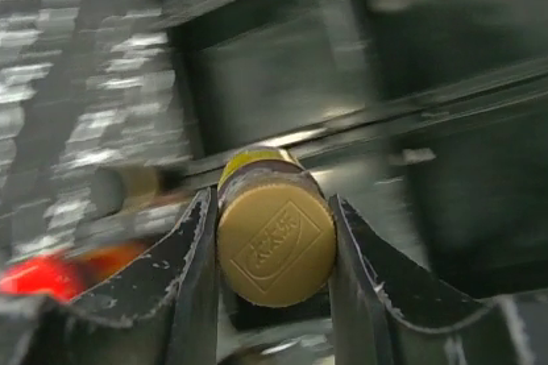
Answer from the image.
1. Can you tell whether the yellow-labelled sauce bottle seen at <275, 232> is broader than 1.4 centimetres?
yep
